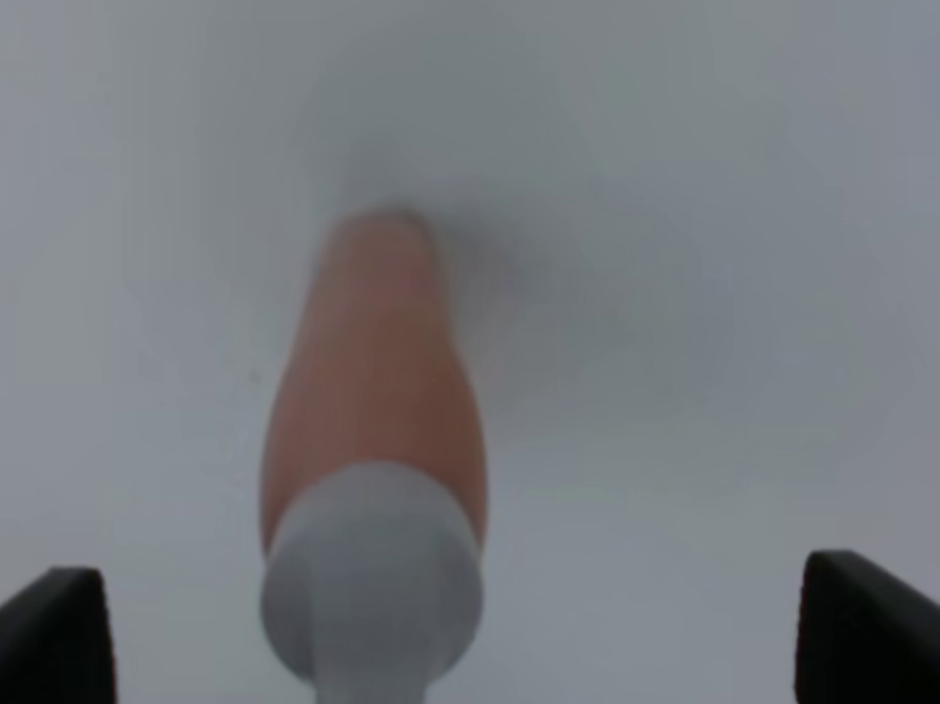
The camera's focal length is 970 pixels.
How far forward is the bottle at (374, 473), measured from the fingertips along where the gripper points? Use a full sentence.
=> Depth-wise, along the approach, the bottle at (374, 473) lies in front of the fingers by 1.0 in.
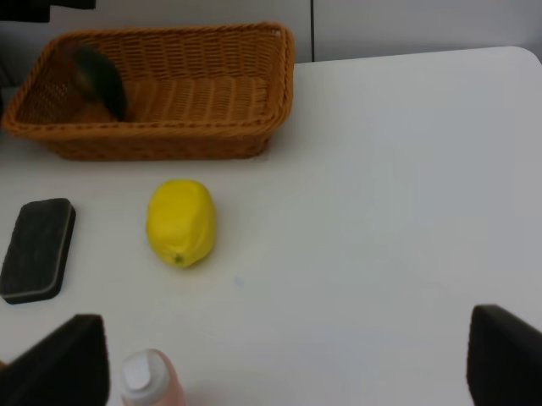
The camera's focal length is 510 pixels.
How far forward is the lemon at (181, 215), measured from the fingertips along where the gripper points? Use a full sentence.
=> Depth-wise, along the approach, the lemon at (181, 215) lies in front of the fingers by 11.5 in.
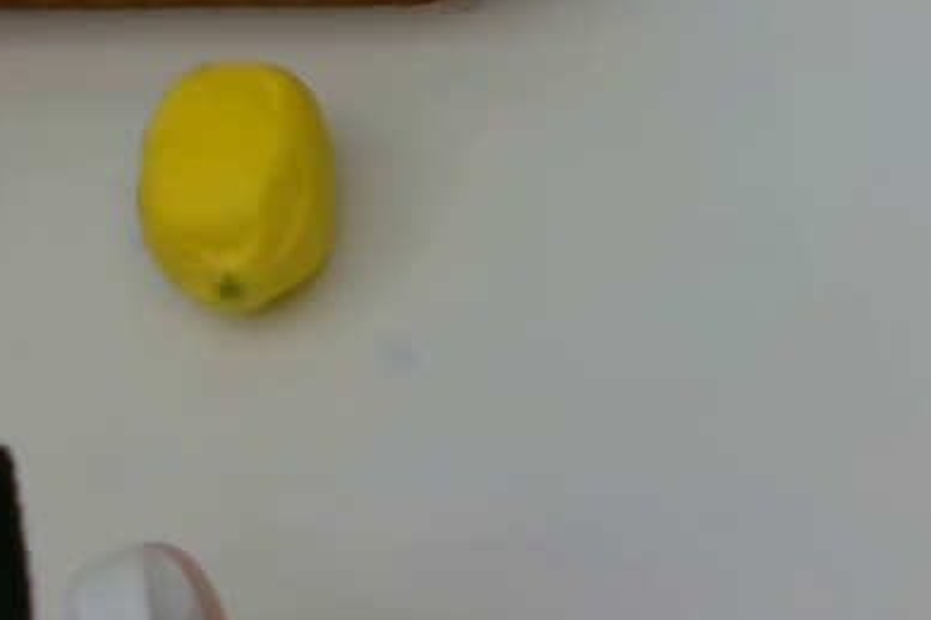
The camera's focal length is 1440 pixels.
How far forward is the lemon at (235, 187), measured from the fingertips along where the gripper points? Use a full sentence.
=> Depth-wise, along the approach, the lemon at (235, 187) lies in front of the fingers by 11.3 in.
